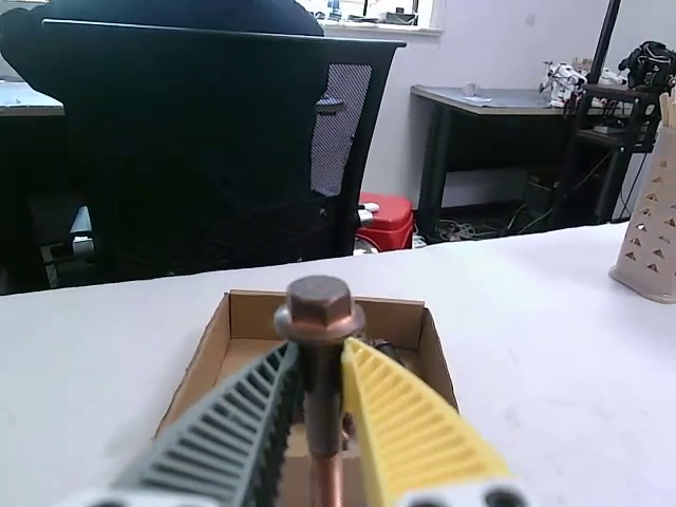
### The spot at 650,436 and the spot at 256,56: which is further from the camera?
spot at 256,56

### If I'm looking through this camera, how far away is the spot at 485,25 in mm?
2089

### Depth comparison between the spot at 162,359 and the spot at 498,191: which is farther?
spot at 498,191

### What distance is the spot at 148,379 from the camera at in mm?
339

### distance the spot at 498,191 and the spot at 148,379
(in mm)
2259

